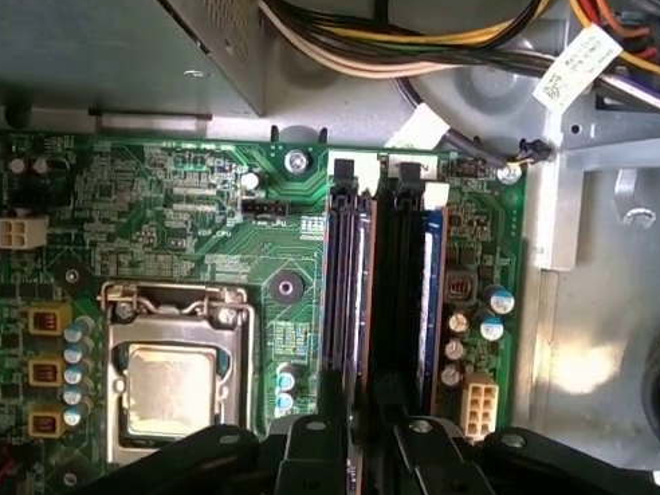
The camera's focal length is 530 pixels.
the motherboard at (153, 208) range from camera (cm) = 18
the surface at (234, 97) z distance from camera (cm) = 14
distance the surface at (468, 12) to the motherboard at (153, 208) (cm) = 13
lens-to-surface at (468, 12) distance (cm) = 18
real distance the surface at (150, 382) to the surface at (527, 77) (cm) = 17
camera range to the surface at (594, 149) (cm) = 17
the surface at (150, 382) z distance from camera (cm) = 18
